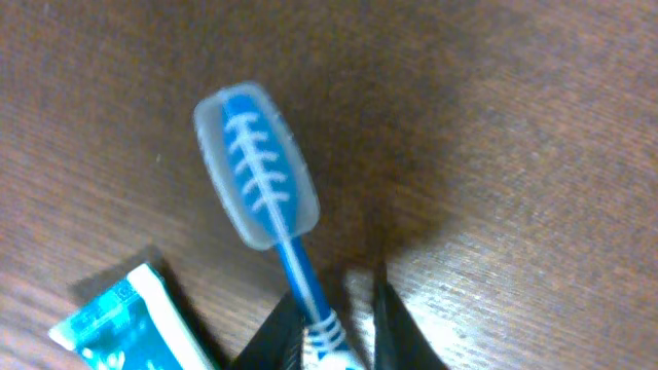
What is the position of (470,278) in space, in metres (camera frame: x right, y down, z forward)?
(0.042, 0.027, 0.096)

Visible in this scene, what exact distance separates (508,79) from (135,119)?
103 mm

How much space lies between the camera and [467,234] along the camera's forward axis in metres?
0.094

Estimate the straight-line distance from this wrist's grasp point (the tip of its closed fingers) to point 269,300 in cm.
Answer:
1.8

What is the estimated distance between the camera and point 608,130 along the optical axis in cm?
8.8

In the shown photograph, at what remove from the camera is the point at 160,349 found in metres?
0.099

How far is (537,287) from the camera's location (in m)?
0.095

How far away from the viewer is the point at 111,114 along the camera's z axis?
0.309ft

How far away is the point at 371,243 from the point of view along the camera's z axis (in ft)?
0.314

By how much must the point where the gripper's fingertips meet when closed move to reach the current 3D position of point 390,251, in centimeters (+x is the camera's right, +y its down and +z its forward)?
(1.9, -1.5, 0.1)

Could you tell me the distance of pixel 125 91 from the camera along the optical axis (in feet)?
0.306

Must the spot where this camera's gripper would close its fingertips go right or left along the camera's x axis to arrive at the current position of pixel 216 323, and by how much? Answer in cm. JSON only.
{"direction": "left", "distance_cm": 3.4}

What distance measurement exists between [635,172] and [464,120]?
0.159ft

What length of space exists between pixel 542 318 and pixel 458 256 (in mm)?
32

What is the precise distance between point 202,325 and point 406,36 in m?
0.103

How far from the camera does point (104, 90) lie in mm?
93

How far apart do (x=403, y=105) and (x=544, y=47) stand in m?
0.039

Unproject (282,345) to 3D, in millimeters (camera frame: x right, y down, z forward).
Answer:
(-8, 31, 64)

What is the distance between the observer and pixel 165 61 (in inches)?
3.59

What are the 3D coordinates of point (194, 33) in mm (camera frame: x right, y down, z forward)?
(-36, -41, 90)

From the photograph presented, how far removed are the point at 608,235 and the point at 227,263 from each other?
0.108m
